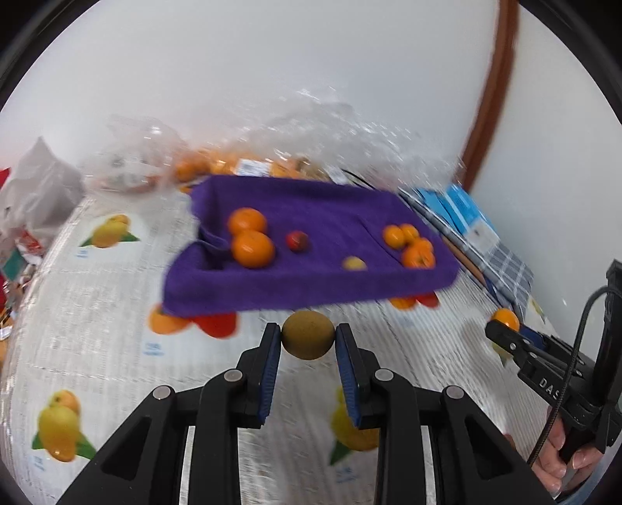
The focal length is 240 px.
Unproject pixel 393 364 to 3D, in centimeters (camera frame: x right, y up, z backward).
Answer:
(7.9, -8.8, -19.7)

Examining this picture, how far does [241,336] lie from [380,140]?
50.7 centimetres

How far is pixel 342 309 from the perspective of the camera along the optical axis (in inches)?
9.24

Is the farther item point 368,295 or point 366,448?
point 368,295

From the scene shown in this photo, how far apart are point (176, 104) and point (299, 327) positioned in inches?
19.19

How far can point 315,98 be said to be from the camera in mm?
409

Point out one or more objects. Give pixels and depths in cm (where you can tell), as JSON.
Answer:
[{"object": "small brown-green round fruit", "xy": [308, 340], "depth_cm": 11.5}, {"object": "small yellow fruit", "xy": [354, 264]}, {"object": "small red fruit", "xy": [297, 241], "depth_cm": 26.3}, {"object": "purple cloth-lined tray", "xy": [272, 295], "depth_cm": 20.4}]

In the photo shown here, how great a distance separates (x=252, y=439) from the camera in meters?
0.128

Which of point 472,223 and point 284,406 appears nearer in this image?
point 284,406

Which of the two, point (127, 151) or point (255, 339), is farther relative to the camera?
point (127, 151)

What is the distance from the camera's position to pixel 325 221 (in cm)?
34.1

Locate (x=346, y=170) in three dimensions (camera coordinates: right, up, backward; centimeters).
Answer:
(7.7, 19.5, -43.8)

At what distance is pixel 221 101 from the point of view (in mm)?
363

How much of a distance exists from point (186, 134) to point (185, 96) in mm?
84

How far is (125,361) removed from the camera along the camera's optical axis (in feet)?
0.455

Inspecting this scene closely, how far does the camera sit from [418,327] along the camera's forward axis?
0.238 m

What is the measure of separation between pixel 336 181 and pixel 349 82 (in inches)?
9.88

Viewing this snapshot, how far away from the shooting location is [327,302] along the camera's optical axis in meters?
0.226
